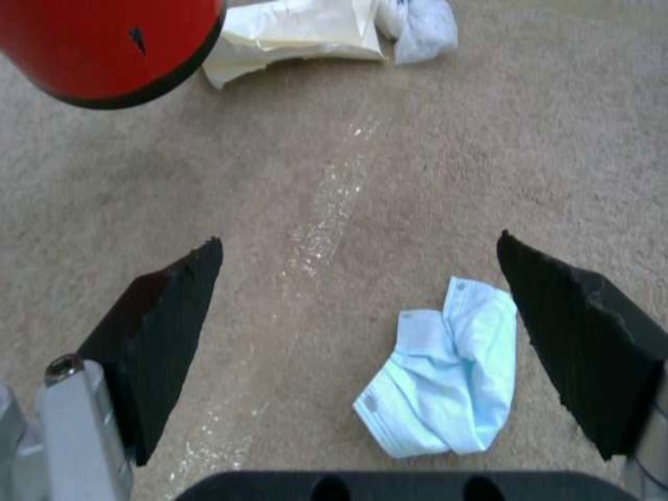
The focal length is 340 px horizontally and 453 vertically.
How far is the surface at column 547, row 181 from the crumpled pale-blue face mask near column 445, row 369?
Around 20.0 cm.
Estimate depth: the crumpled pale-blue face mask near column 445, row 369.
I'd say 21.8 cm.
Work out how far the surface at column 529, row 28 is from the camera's viewpoint.
45.2 cm, roughly.
Which is the closer of the two, the surface at column 573, row 276 or the surface at column 448, row 351?
The surface at column 573, row 276, by the look of it.
Judging from the image, how far is the surface at column 529, row 28 from the surface at column 448, row 351?
I'd say 39.9 cm.
Is the distance from the camera to the surface at column 547, row 181 smaller than the distance from the camera to the surface at column 624, row 261?
no
